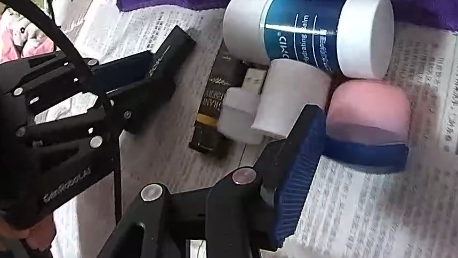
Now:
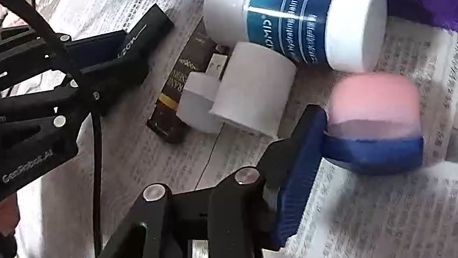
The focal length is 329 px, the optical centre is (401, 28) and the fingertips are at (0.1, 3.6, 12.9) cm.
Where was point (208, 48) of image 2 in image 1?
[234, 65]
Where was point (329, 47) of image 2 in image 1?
[341, 57]
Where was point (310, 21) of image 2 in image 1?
[321, 34]
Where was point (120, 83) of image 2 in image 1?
[149, 101]
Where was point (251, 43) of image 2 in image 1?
[281, 58]
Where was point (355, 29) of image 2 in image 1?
[363, 39]
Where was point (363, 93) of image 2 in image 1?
[363, 98]
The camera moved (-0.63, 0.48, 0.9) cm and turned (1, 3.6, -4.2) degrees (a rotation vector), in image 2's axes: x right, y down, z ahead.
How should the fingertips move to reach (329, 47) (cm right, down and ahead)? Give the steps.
Match in image 1: (341, 57)
Lens distortion: small
Without the rotation = (341, 57) rotated by (-1, -3.6, 4.2) degrees = (317, 58)
Disparity in x = 317 - 329 = -12 px
Pixels from centre = 317 - 401 = -84 px
Depth = (focal length × move right - pixels from centre × move ahead) / disparity = (329 × (-0.63) - (-84) × 0.9) / (-12) = (-207.27 - (-75.6)) / (-12) = -131.67 / (-12) = 11.0 cm
Right of the camera = (x - centre x) × depth / focal length = (329 - 401) × 11.0 / 329 = -2.4 cm
Down from the camera = (y - centre y) × depth / focal length = (47 - 28) × 11.0 / 329 = 0.6 cm
Offset = (right, down, depth) - fingertips = (-2.4, 0.6, 11.0) - (0.1, 3.6, 12.9) = (-2.5, -3.0, -1.9) cm
Between the fingers? no
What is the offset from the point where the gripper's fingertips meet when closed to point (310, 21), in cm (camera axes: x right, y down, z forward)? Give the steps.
Match in image 1: (321, 34)
Lens distortion: too large to triangulate
Estimated depth ≈ 11.5 cm
Right of the camera = (x - centre x) × depth / focal length = (310 - 401) × 11.5 / 329 = -3.2 cm
Down from the camera = (y - centre y) × depth / focal length = (21 - 28) × 11.5 / 329 = -0.2 cm
Offset = (right, down, depth) - fingertips = (-3.2, -0.2, 11.5) - (0.1, 3.6, 12.9) = (-3.3, -3.8, -1.4) cm
Between the fingers? no
